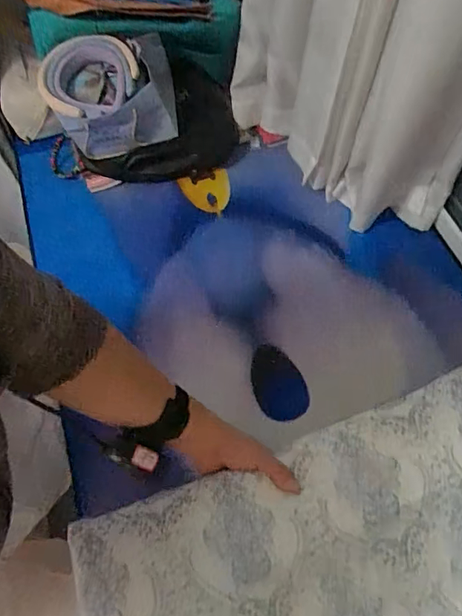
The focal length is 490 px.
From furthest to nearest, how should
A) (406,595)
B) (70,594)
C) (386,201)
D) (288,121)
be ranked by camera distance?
1. (288,121)
2. (386,201)
3. (70,594)
4. (406,595)

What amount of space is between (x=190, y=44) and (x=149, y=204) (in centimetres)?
31.7

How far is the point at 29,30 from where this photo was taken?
92.7 cm

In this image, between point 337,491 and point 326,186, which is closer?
point 337,491

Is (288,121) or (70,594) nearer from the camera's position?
(70,594)

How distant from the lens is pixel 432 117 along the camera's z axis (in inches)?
30.70

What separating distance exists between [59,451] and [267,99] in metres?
0.78

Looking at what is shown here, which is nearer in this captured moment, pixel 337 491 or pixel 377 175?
pixel 337 491

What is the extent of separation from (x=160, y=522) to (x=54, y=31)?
0.85 metres

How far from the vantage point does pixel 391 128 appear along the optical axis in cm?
85.0

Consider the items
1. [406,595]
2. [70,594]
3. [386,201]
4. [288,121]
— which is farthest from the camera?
[288,121]

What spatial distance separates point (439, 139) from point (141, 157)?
559 mm

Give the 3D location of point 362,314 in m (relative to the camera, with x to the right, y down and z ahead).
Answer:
(0.230, 0.012, 0.849)

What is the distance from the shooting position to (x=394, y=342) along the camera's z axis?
2.760 feet

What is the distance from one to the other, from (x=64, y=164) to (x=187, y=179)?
0.26m

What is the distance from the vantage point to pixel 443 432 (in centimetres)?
55.7

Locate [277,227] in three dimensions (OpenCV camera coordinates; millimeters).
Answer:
(94, -164, 997)

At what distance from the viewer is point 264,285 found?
3.011ft

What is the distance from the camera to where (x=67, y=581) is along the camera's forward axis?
0.77 meters

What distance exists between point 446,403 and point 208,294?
0.49 metres

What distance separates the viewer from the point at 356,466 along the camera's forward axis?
0.55m

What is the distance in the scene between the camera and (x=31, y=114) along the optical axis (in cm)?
103.0

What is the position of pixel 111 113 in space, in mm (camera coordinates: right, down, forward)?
(-212, -346, 880)
